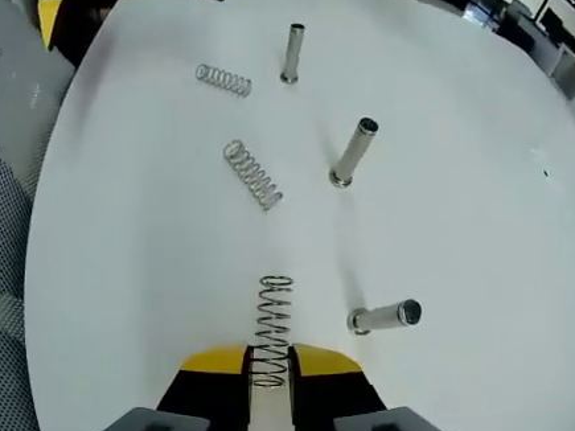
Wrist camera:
Operator: what is distance of the table at (131, 262) to the camera
(Unit: m)
Robot: 0.149 m
Operator: What's the 3D distance point (68, 90) to the table at (131, 262) in m?
Robot: 0.246 m
Operator: depth from camera for point (159, 45)
(Unit: m)
Robot: 0.263 m
Operator: Looking at this photo, what's the depth of point (339, 69) in m?
Robot: 0.279 m
Operator: Camera-to-point (68, 90) range in m?
Robot: 0.224 m
Operator: Estimate how far from the lens point (356, 298) is. (Unit: m)
Robot: 0.163 m
